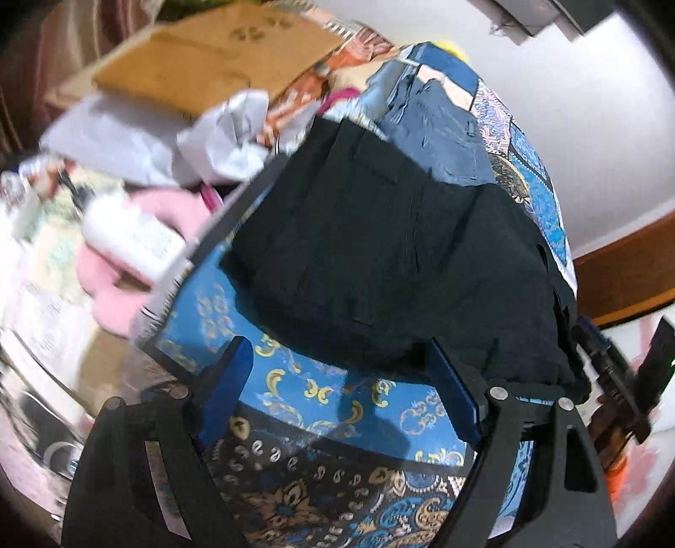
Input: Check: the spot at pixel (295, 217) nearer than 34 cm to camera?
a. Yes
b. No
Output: a. Yes
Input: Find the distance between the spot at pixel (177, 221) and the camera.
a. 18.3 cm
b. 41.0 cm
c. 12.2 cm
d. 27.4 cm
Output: d. 27.4 cm
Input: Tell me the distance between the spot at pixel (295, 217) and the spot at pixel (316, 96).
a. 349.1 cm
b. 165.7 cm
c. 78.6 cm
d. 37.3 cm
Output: d. 37.3 cm
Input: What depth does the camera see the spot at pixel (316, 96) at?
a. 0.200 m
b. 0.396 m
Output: b. 0.396 m
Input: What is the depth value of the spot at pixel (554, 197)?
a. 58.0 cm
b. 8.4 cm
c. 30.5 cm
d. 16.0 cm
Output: a. 58.0 cm
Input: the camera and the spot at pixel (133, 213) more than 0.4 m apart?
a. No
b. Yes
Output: a. No
